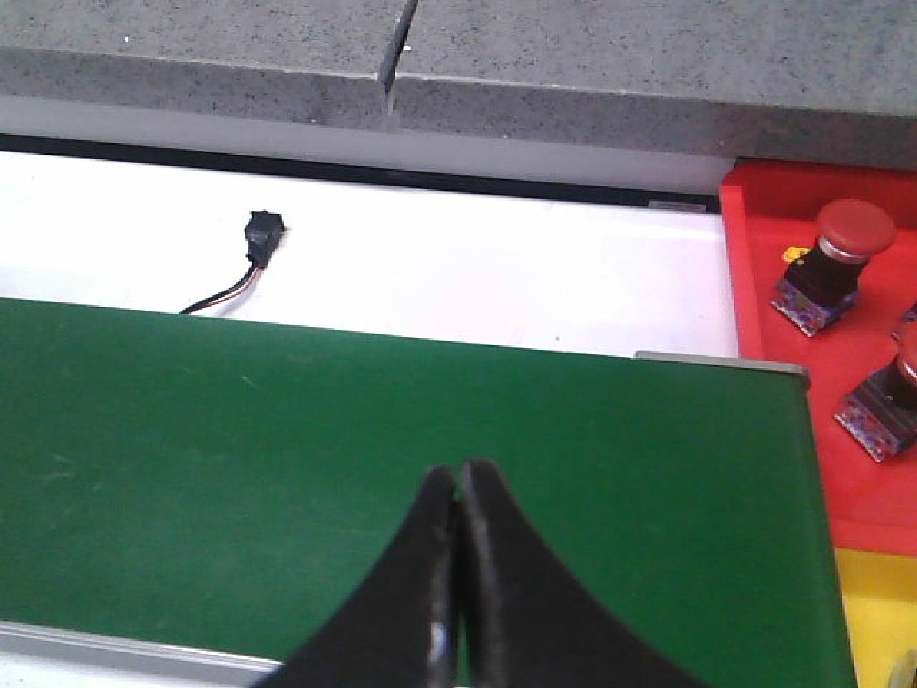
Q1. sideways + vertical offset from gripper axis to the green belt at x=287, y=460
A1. Left by 7.6 cm and down by 8.9 cm

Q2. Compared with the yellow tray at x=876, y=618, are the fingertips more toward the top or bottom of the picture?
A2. Top

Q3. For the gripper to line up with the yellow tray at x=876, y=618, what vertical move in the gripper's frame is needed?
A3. Down by 16.7 cm

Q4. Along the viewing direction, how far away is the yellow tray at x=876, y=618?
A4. 32.5 cm

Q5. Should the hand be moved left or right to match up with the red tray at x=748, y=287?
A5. Right

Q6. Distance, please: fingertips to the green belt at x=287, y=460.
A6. 20.2 cm

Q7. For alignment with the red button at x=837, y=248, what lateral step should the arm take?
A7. Right by 19.1 cm

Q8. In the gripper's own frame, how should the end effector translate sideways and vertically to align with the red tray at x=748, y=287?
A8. Right by 16.1 cm and down by 4.8 cm

